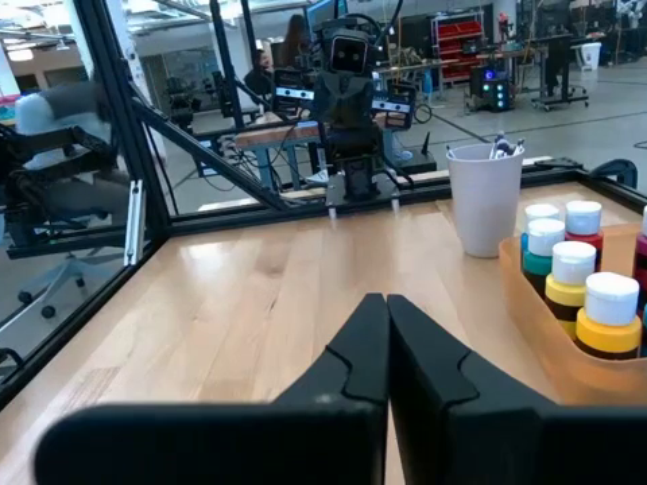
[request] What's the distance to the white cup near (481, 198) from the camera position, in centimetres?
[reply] 48.5 cm
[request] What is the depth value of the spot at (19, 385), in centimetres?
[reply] 43.9 cm
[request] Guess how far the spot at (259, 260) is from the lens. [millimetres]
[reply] 625 mm
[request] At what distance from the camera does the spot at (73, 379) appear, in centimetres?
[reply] 43.1 cm
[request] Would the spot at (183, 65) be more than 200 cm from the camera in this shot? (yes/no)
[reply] yes
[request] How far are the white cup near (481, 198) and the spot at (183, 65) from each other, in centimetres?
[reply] 440.5 cm
